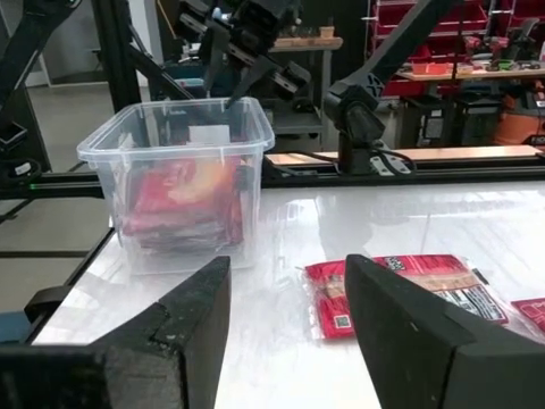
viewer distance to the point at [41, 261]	189.0 centimetres
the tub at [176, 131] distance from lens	54.6 centimetres
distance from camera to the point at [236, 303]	35.8 centimetres
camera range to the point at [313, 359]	29.8 centimetres
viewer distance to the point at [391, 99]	331.9 centimetres
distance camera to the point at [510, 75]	264.7 centimetres
